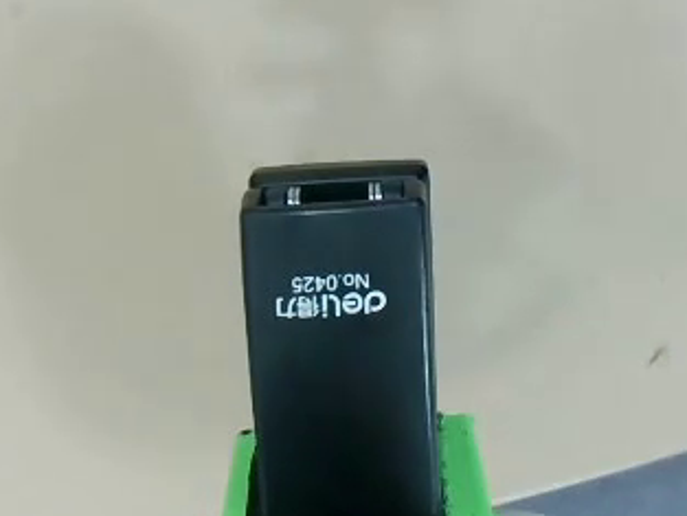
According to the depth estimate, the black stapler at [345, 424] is 0.116 m from the camera.
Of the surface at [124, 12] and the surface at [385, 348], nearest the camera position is the surface at [385, 348].
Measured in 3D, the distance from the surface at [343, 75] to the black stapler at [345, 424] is 0.267 m.
